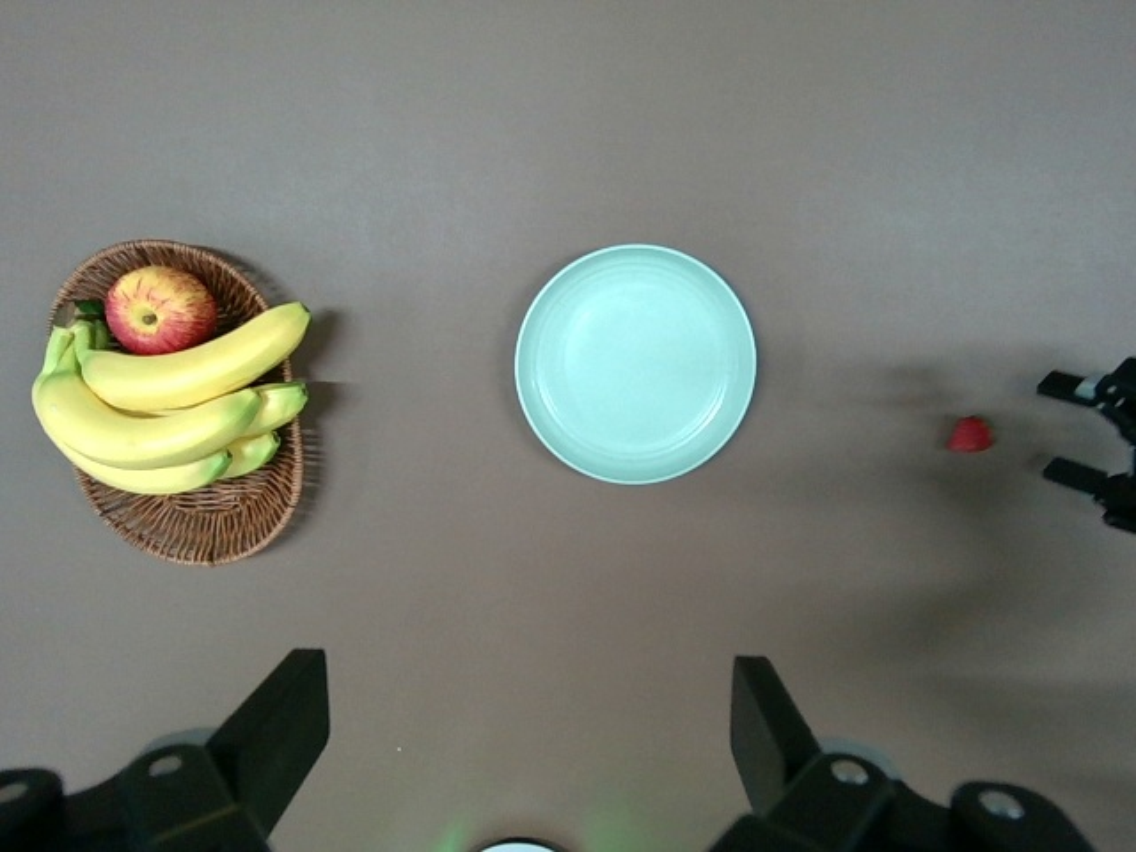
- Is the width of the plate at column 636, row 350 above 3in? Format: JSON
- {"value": true}
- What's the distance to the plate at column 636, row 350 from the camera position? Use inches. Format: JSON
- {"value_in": 22.9}
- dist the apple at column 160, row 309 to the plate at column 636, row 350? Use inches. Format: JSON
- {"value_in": 14.7}
